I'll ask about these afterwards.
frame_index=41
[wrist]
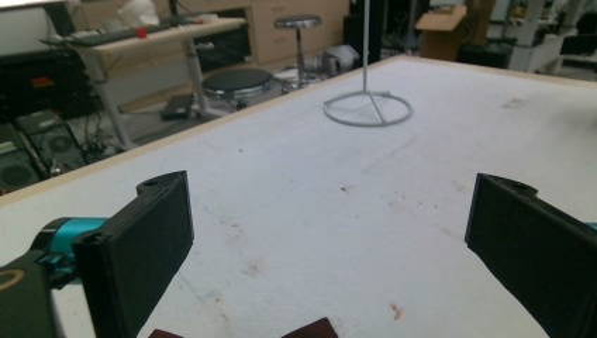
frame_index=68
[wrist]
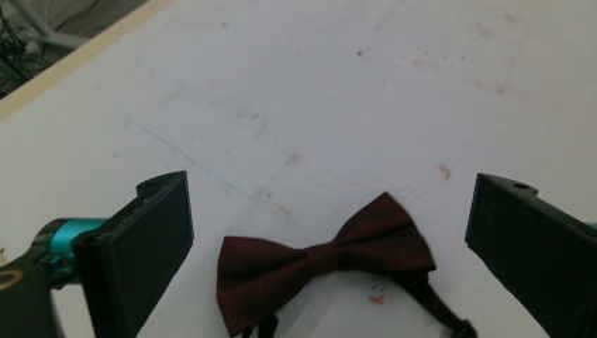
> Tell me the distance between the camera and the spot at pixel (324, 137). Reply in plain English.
239 mm, roughly.
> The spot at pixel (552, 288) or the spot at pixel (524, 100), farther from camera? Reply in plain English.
The spot at pixel (524, 100), I'd say.
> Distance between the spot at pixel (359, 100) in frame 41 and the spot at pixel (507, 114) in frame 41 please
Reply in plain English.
~219 mm
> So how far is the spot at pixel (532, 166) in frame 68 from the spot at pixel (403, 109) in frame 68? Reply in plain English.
They're about 97 mm apart.
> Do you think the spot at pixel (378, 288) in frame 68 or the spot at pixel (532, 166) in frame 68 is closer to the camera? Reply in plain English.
The spot at pixel (378, 288) in frame 68 is closer to the camera.
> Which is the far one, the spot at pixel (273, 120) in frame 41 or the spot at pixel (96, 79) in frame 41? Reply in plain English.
The spot at pixel (96, 79) in frame 41 is the farther one.
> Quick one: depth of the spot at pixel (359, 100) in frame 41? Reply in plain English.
Maybe 522 mm.
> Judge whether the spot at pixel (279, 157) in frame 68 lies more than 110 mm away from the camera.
Yes
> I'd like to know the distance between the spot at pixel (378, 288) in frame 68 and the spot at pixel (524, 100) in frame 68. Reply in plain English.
Straight line: 186 mm.
